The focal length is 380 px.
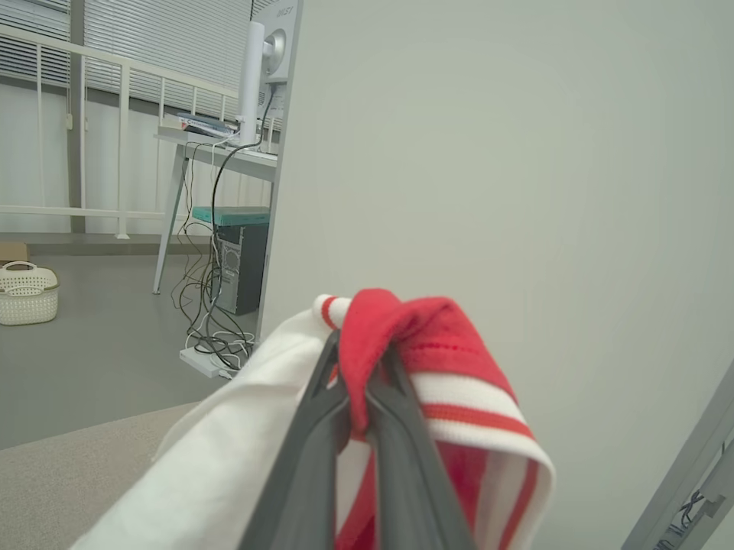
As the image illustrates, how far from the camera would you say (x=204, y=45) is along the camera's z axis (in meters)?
2.406

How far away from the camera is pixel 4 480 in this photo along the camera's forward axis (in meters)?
0.395

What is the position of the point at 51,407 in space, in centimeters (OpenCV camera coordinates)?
(-92.6, 38.7, 102.7)

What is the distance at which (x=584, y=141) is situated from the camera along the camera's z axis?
52.8 cm

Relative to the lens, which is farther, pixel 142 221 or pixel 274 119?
pixel 142 221

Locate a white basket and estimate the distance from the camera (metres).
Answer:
(21,295), 1.343 metres

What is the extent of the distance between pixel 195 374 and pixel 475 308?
3.602 feet

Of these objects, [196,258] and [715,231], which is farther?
[196,258]

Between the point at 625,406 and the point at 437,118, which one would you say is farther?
the point at 437,118

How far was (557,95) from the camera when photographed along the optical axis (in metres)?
0.549

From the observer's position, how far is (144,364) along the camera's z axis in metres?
1.322

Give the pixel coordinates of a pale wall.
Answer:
[514, 153]

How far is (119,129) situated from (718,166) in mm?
2778

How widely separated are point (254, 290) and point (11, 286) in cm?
95.9

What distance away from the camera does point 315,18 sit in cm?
88.7

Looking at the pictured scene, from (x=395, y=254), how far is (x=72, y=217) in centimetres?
243.3

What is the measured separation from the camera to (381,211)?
78.5 cm

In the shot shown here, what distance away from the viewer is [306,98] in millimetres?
928

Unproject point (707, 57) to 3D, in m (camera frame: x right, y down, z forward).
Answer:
(0.380, -0.243, 0.434)
